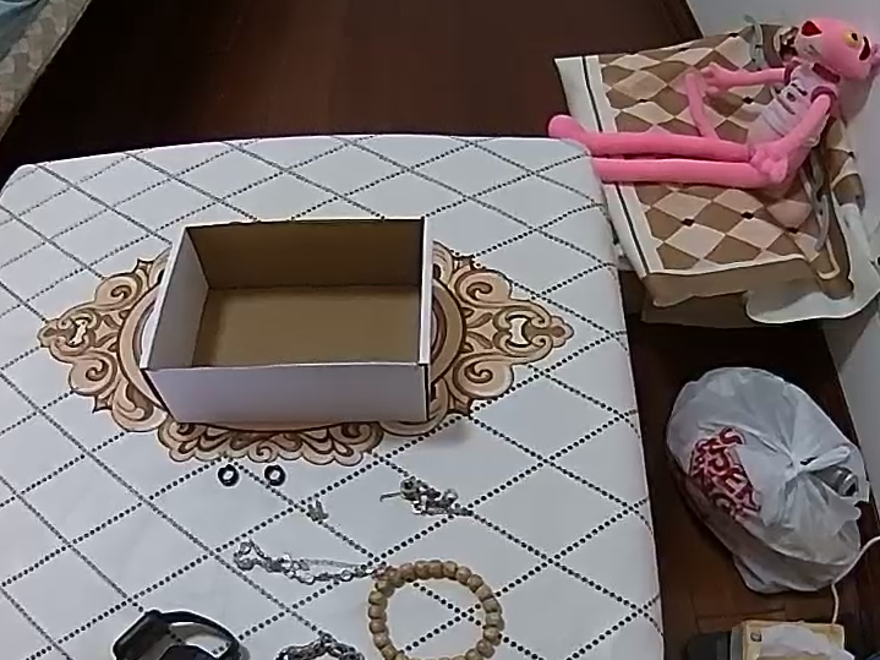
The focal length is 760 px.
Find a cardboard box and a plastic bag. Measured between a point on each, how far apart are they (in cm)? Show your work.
Cardboard box: pixel (277, 325), depth ≈ 52.0 cm
Plastic bag: pixel (774, 479), depth ≈ 80.6 cm
Difference across the image ≈ 46.6 cm
Depth difference = 80.6 - 52.0 = 28.6 cm
Straight-line distance = sqrt(difference across the image^2 + depth difference^2) = sqrt(46.6^2 + 28.6^2) = 54.7 cm
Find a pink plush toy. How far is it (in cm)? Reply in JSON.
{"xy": [827, 53], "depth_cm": 80.5}
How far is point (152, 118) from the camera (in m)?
1.241
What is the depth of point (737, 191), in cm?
95.5
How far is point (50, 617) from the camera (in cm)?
40.4
